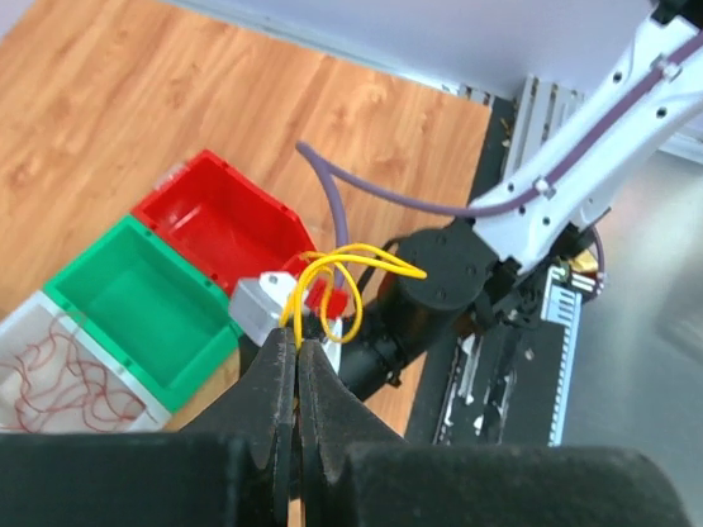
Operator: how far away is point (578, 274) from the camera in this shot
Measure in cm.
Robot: I'd estimate 71.5 cm.
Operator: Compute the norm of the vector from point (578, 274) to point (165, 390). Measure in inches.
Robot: Close to 20.4 in.
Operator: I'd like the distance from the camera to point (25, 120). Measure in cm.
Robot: The camera is 69.8 cm from point (25, 120).
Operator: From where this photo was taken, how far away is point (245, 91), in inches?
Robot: Depth: 30.6 in.
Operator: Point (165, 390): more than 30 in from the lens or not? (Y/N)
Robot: N
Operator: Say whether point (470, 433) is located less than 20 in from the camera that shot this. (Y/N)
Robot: N
